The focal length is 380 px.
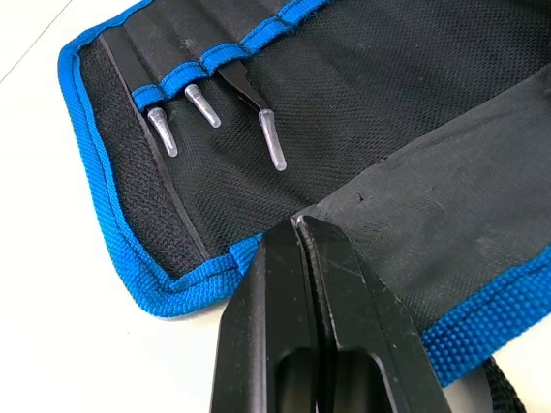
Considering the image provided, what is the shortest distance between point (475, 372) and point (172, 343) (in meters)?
0.07

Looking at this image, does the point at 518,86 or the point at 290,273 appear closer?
the point at 290,273

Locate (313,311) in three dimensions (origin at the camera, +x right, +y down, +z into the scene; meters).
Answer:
(0.006, 0.017, 0.063)

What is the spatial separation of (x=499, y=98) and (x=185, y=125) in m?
0.10

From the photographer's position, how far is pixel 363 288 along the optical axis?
68mm

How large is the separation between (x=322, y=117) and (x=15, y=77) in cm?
16.5

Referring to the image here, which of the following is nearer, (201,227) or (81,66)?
(201,227)

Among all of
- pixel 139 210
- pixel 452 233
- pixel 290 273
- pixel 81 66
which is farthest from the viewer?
pixel 81 66

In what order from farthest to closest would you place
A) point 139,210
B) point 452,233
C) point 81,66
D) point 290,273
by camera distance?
point 81,66, point 139,210, point 452,233, point 290,273

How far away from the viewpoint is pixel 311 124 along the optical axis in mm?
121

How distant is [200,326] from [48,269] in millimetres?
57

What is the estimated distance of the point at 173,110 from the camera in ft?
0.44

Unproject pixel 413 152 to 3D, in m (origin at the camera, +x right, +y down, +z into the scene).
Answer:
(0.039, -0.015, 0.108)

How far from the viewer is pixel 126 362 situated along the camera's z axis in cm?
10.0

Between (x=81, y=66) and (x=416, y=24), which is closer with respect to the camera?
(x=416, y=24)

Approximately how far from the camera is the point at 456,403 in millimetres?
80

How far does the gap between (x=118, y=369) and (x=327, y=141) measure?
8.7 centimetres

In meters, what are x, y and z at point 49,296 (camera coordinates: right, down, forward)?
(-0.069, 0.028, 0.114)

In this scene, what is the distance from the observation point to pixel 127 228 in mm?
116

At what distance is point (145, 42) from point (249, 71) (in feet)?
0.18

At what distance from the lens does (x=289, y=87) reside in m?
0.13

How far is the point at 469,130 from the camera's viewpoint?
107 mm

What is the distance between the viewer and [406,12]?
5.10 inches
